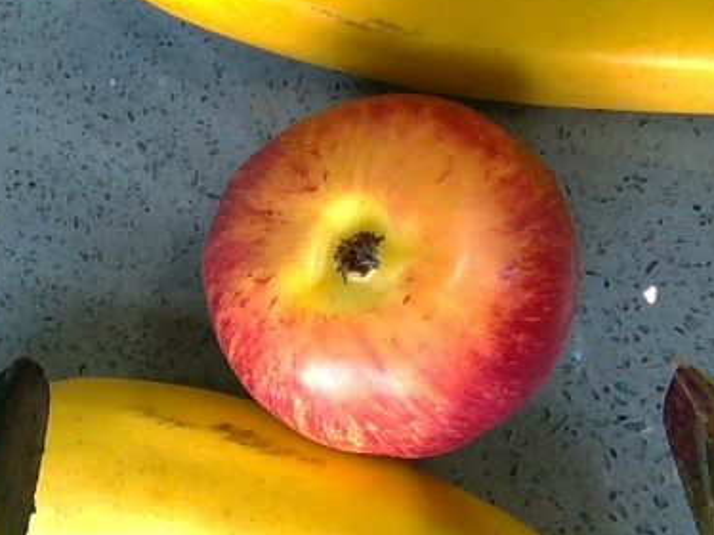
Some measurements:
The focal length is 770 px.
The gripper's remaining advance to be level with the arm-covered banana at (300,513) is 2.2 cm.
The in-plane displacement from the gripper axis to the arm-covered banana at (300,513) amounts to 0.5 cm left and 5.1 cm down.
